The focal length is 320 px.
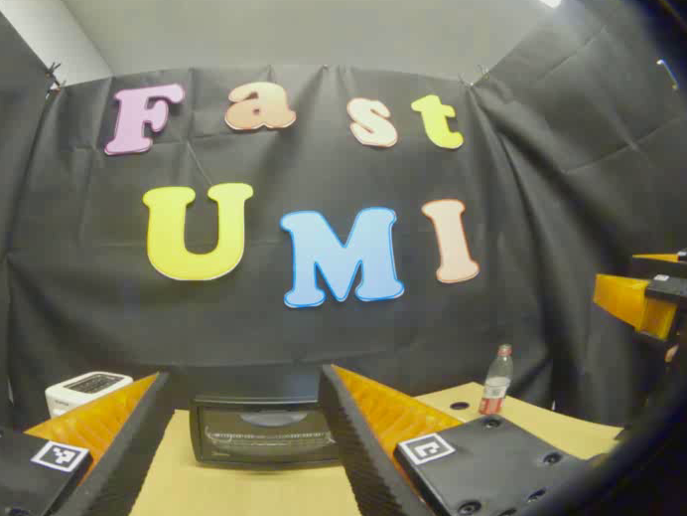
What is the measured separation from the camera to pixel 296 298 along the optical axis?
0.934 metres

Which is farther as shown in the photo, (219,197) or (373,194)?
(373,194)

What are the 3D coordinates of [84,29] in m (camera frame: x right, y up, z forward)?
(-2.048, 2.344, 1.367)

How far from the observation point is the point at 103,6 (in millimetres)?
1230

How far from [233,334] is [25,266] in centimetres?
73.9

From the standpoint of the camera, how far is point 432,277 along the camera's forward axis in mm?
1061

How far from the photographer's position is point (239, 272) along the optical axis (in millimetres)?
898

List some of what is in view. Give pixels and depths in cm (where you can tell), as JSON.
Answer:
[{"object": "bottle", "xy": [497, 379]}, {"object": "wooden table", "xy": [235, 512]}, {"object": "white toaster", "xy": [84, 388], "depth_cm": 47.4}, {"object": "oven", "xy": [264, 430], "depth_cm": 50.7}]

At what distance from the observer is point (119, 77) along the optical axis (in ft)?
3.111

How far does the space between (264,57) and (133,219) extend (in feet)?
8.191

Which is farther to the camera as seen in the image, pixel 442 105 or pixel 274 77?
pixel 442 105

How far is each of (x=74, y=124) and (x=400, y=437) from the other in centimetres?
144.3

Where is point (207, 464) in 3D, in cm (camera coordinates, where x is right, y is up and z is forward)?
(-23.3, -52.2, 50.9)

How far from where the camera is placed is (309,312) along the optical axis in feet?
3.074

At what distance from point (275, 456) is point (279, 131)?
1.108m

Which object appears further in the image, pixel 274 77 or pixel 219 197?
pixel 274 77

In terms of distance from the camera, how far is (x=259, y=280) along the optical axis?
2.989ft

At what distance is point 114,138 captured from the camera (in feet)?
2.861
